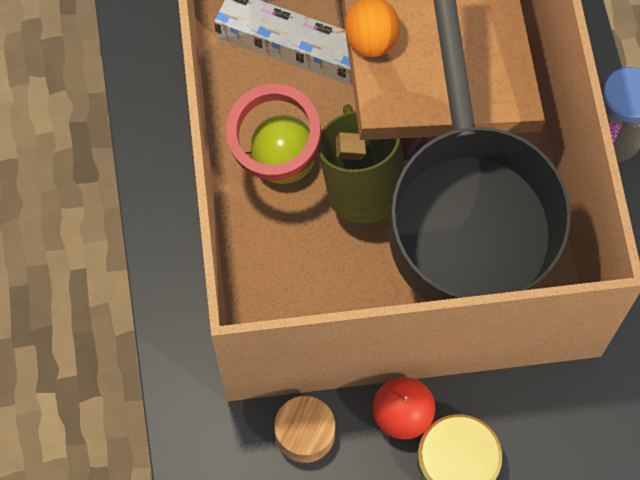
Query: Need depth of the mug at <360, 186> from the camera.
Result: Around 1.43 metres.
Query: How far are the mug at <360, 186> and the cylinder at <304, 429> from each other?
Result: approx 0.26 metres
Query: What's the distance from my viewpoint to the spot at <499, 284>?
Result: I'd say 1.40 metres.
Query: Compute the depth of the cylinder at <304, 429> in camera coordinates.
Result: Estimated at 1.42 metres.
